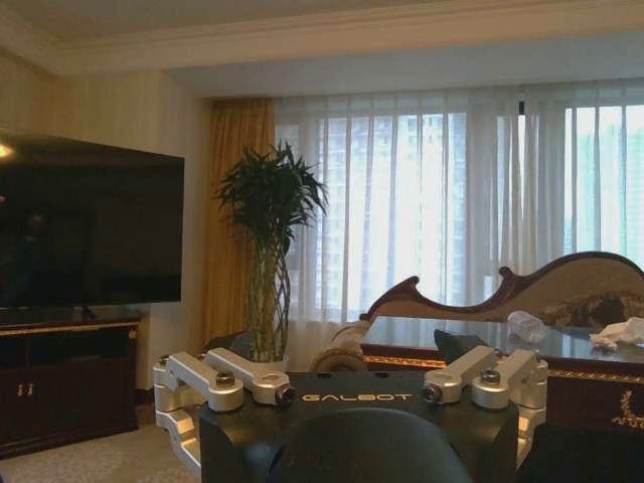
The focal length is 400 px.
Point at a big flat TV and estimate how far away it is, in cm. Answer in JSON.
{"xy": [86, 226], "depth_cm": 218.4}
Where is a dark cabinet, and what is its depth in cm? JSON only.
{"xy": [60, 386], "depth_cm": 202.6}
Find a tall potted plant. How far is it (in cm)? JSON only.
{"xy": [267, 243], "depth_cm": 255.9}
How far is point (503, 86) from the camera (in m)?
3.027
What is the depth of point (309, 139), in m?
3.320
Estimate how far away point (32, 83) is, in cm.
265.0
